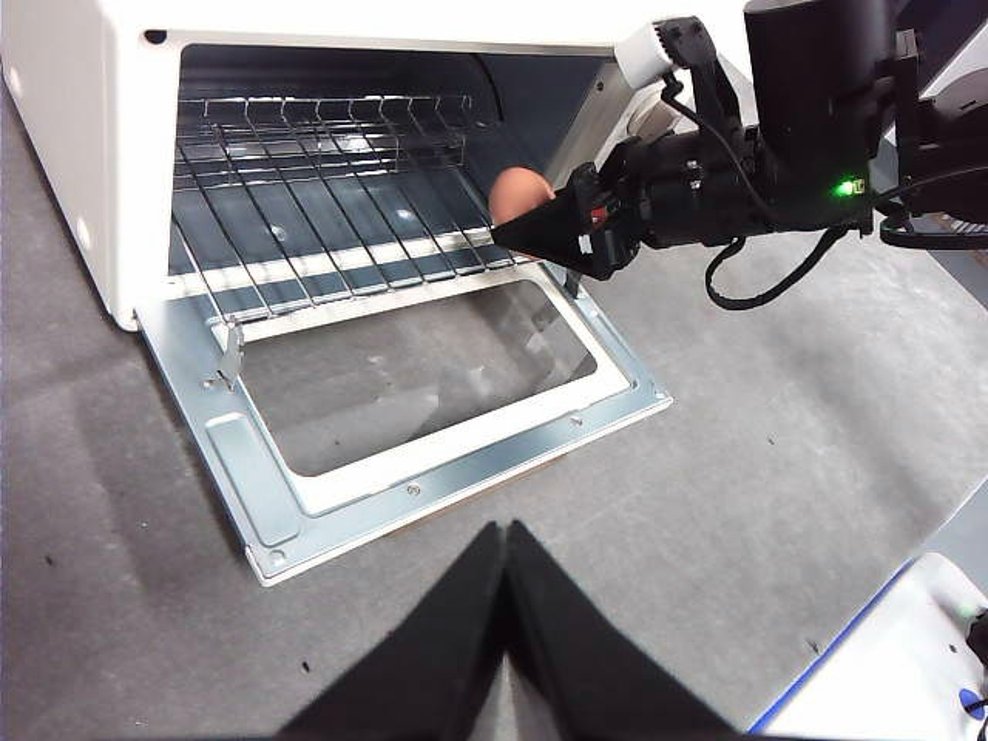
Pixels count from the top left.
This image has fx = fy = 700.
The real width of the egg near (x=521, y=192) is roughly 41 millimetres.
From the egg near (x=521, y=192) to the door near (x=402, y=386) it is 147 millimetres.
